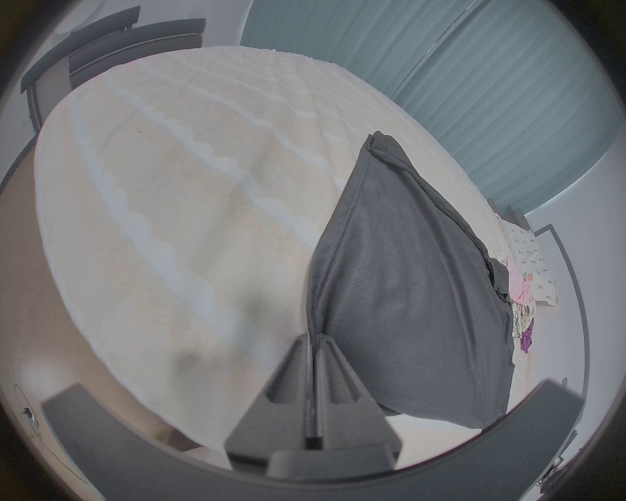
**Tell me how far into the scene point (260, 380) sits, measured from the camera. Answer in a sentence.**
From where the picture was taken, point (260, 380) is about 72 mm away.

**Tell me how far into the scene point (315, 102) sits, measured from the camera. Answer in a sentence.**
From where the picture was taken, point (315, 102) is about 224 mm away.

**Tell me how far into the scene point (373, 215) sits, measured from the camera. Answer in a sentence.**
From where the picture was taken, point (373, 215) is about 174 mm away.

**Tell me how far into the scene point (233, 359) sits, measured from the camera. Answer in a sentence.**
From where the picture was taken, point (233, 359) is about 71 mm away.

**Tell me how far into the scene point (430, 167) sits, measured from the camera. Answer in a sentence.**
From where the picture was taken, point (430, 167) is about 356 mm away.

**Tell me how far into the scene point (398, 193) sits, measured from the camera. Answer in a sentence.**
From where the picture was taken, point (398, 193) is about 220 mm away.

